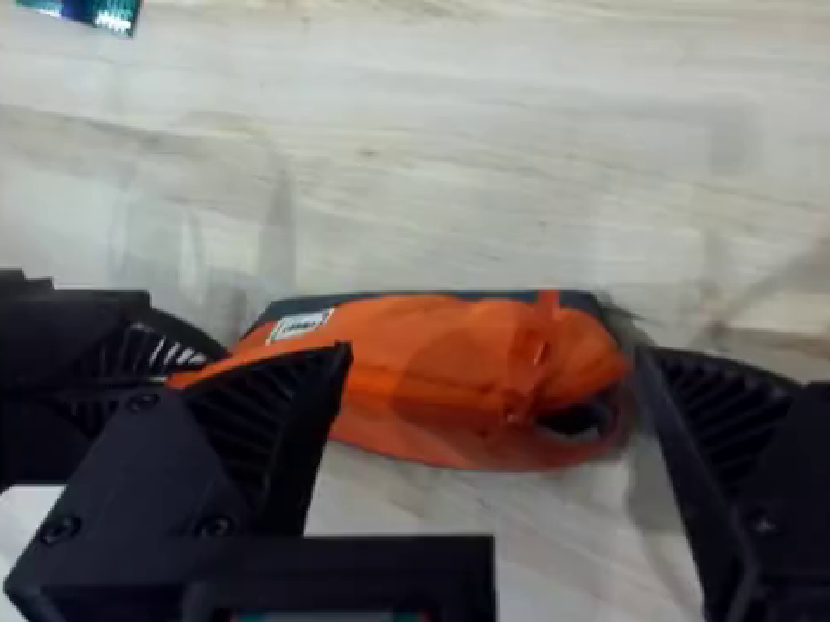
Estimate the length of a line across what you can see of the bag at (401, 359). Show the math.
Physical size ≈ 8.1 cm
Edge pixels: (401, 292), (401, 458)
Apparent size = 458 - 292 = 166 px
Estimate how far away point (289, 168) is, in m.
0.406
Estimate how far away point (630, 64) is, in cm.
31.0
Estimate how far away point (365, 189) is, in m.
0.378
